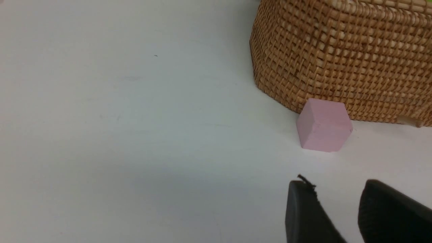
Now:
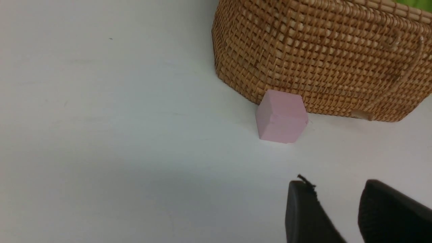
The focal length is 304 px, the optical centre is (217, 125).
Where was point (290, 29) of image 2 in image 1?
[331, 38]
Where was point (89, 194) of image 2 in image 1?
[142, 202]
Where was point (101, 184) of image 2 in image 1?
[152, 193]
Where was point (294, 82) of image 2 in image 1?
[336, 90]
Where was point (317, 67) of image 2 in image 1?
[360, 74]
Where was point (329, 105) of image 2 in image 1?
[374, 112]
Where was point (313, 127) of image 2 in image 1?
[356, 135]
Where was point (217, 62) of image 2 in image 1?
[256, 73]
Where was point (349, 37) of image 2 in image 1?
[392, 43]
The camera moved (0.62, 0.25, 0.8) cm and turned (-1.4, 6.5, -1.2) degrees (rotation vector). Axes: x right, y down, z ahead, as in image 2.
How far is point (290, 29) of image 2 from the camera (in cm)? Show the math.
Match in image 1: (331, 38)
Lens distortion: small
Corrected for the turn = (331, 38) rotated by (1.4, -6.5, 1.2) degrees = (296, 35)
Shift in x = 296 − 290 = 6 px, too small to triangulate
Depth by eye ≈ 25.4 cm
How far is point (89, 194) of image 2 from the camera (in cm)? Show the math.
Match in image 1: (142, 202)
Lens distortion: small
Corrected for the turn = (142, 202) rotated by (1.4, -6.5, 1.2) degrees = (103, 195)
Shift in x = 103 − 89 = 14 px
Pixels from centre = 103 − 217 = -114 px
Depth = (focal length × move right − pixels from centre × move ahead) ÷ shift = (304 × 0.62 − (-114) × 0.8) ÷ 14 = (188.48 − (-91.2)) ÷ 14 = 279.68 ÷ 14 = 20.0 cm
